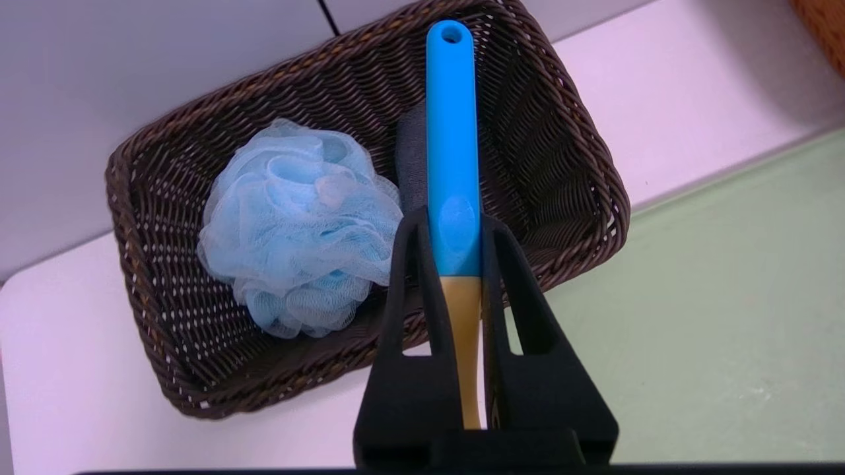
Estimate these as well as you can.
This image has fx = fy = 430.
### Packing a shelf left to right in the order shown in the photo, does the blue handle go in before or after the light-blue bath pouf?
after

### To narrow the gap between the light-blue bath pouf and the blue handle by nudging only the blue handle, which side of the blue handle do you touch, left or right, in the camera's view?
right

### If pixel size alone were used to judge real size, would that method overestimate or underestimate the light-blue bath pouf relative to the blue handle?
underestimate

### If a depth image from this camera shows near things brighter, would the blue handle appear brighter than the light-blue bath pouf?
yes

